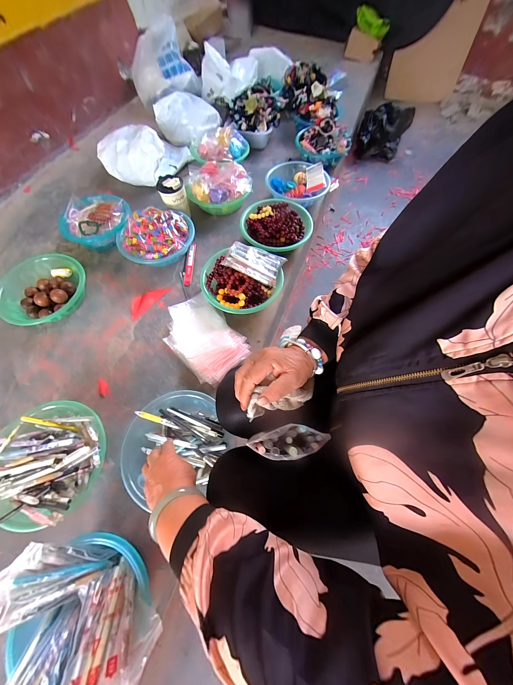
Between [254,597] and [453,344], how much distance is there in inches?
10.53

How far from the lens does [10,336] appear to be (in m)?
0.674

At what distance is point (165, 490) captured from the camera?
324mm

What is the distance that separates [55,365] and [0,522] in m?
0.351

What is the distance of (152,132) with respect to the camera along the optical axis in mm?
882

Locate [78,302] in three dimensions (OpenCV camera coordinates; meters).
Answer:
(-0.535, -0.118, 0.691)

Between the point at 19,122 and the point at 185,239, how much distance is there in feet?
3.071

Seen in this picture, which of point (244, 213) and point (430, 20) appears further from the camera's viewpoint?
point (430, 20)

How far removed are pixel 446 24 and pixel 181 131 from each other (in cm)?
179.2

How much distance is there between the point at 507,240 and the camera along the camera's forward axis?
0.505 ft

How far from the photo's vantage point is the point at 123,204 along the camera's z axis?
793mm

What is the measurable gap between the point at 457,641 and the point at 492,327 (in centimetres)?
18.2

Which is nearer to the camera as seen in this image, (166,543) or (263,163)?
(166,543)

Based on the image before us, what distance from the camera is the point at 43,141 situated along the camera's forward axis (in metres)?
1.035

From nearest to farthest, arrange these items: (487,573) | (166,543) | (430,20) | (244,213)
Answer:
(487,573), (166,543), (244,213), (430,20)

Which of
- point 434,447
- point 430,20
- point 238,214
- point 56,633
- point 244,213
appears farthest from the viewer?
point 430,20

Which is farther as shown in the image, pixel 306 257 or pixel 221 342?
pixel 306 257

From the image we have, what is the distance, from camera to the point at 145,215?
732mm

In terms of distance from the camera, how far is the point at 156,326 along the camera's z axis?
26.93 inches

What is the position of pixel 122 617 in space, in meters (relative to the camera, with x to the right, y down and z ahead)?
(-0.219, 0.449, 0.376)

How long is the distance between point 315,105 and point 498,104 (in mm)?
1523

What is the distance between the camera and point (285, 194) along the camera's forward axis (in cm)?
85.5

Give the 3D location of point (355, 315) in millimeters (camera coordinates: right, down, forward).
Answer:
(119, -32, 275)
